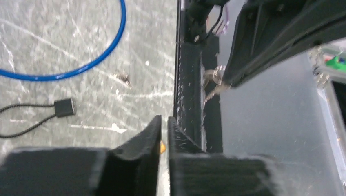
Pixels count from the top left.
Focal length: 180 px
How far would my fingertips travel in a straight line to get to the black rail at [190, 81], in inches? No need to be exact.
13
